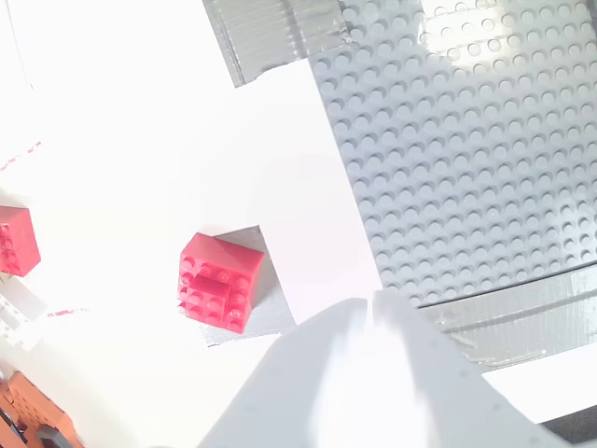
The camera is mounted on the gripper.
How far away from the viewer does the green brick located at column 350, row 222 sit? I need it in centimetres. not in view
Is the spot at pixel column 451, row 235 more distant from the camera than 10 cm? yes
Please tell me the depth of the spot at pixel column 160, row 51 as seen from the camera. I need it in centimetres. 18.9 cm
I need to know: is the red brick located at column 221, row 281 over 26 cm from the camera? no
